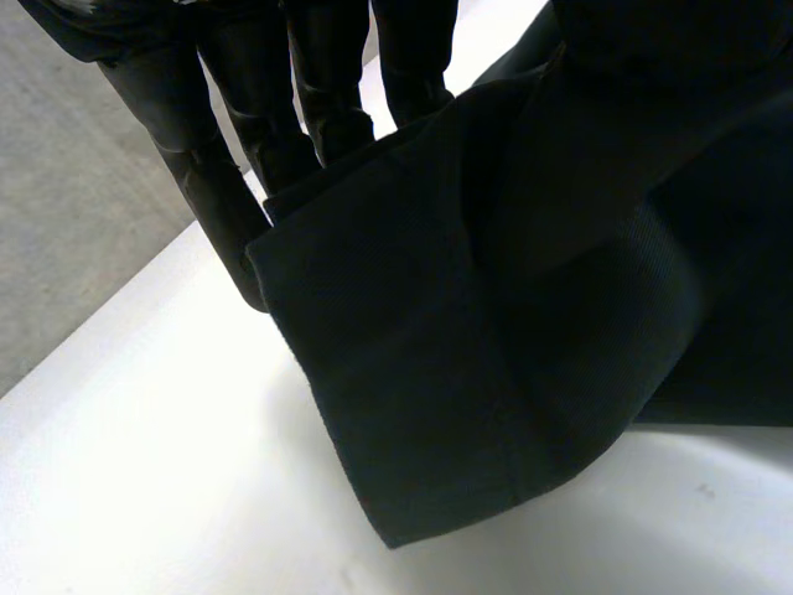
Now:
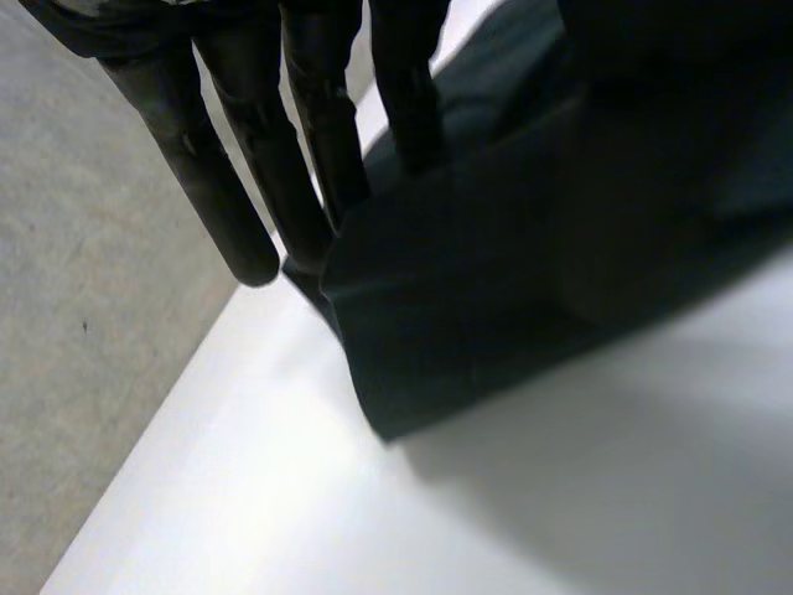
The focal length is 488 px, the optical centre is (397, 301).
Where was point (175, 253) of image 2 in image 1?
[67, 244]
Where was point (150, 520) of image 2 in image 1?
out of view
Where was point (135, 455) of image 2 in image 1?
out of view
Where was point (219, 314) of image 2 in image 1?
[100, 306]
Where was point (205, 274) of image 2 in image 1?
[93, 268]
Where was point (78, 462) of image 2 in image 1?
out of view
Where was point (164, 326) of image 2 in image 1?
[40, 309]
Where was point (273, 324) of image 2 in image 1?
[142, 330]
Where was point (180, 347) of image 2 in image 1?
[52, 330]
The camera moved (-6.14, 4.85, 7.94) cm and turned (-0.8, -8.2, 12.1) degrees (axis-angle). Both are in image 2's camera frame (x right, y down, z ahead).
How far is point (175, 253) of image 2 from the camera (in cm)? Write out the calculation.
In image 1: (67, 244)
Lens distortion: small
Corrected for the turn = (67, 244) rotated by (0.8, 8.2, -12.1) degrees = (155, 300)
Parallax in y = 300 − 253 = 47 px
Pixels from centre = 300 − 301 = -1 px
Depth = (focal length × move down − pixels from centre × move ahead) / parallax = (488 × 4.85 − (-1) × 7.94) / 47 = (2366.8 − (-7.94)) / 47 = 2374.74 / 47 = 50.5 cm
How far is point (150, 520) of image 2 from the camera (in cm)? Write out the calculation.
In image 1: out of view, so can't triangulate
Depth by eye ≈ 39.7 cm
